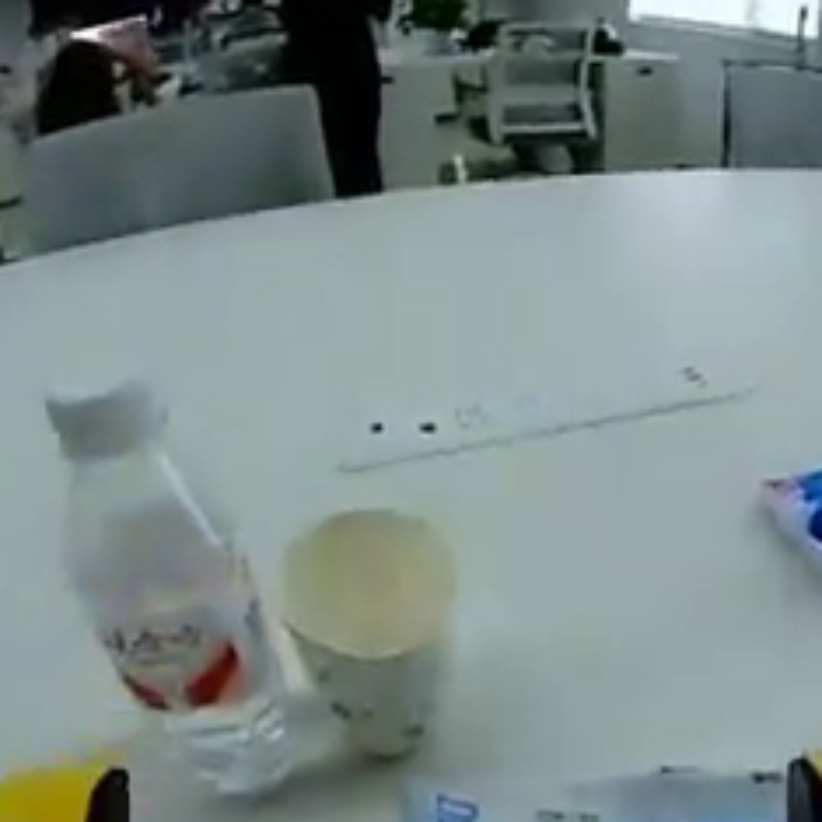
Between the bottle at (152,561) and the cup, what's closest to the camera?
bottle

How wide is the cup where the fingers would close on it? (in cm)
5.1

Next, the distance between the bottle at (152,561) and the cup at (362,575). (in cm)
8.4

